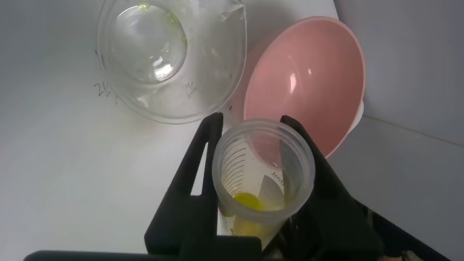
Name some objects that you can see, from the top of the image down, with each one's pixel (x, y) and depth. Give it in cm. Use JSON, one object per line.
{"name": "clear glass beaker", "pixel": [177, 61], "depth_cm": 22.7}
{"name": "pink bowl", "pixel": [312, 73], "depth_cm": 27.2}

